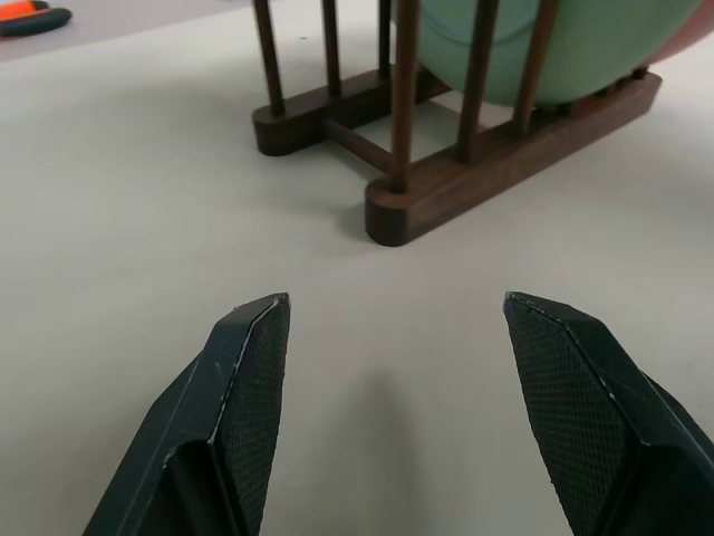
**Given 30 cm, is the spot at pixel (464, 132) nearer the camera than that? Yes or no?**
Yes.

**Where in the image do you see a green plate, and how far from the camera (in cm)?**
(557, 45), 17.7 cm

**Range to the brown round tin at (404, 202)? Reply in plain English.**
I don't see a brown round tin.

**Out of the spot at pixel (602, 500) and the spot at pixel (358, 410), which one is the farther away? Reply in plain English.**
The spot at pixel (358, 410), it's more distant.

